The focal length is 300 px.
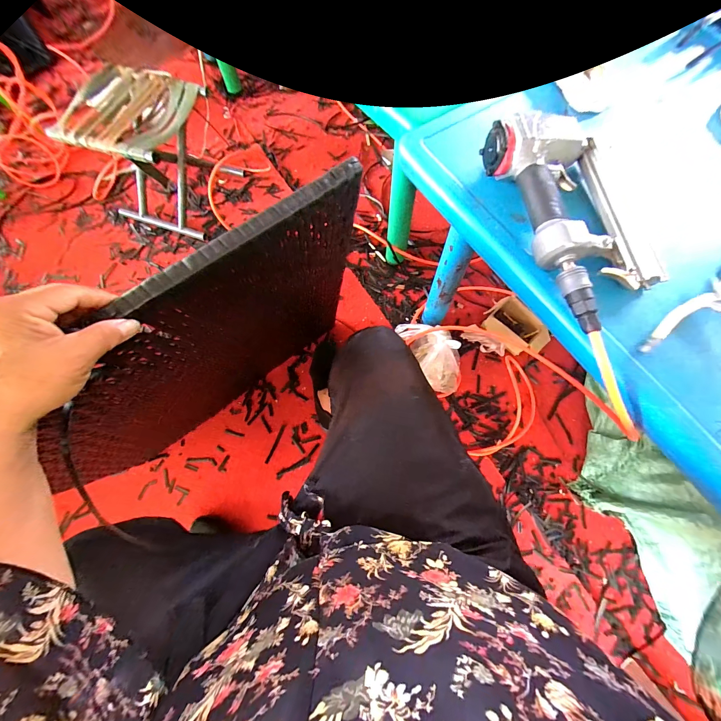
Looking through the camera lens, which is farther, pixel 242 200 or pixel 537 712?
pixel 242 200

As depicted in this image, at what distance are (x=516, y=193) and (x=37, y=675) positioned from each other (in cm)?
61.9

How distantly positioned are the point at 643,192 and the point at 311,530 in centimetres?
64.9

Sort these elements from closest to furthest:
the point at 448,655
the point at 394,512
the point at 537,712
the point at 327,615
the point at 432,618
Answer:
the point at 537,712 → the point at 448,655 → the point at 432,618 → the point at 327,615 → the point at 394,512

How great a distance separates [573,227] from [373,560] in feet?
1.314

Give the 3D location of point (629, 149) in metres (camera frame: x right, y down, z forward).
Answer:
(0.401, -0.315, 0.454)

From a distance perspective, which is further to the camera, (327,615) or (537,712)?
(327,615)

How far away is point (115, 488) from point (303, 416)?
48.0 cm

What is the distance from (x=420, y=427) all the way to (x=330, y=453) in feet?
0.390

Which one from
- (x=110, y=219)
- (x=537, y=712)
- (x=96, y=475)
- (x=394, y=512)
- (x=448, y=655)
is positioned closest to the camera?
(x=537, y=712)

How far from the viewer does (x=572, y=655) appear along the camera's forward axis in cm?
19.6

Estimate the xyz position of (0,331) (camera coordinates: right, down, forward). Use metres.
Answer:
(-0.218, -0.017, 0.184)

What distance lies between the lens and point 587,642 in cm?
20.5

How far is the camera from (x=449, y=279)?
65.8cm

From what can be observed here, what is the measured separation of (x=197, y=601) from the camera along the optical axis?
0.331 m

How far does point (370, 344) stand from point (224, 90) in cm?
150.6

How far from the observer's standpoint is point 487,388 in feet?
2.790

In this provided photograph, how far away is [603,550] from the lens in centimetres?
72.1

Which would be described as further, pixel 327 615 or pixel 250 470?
pixel 250 470

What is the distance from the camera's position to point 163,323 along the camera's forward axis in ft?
0.936

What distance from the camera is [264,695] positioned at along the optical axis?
0.178 m

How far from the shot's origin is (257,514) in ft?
2.470

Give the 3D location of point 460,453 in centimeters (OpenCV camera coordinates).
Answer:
(12.1, 11.3, 36.8)
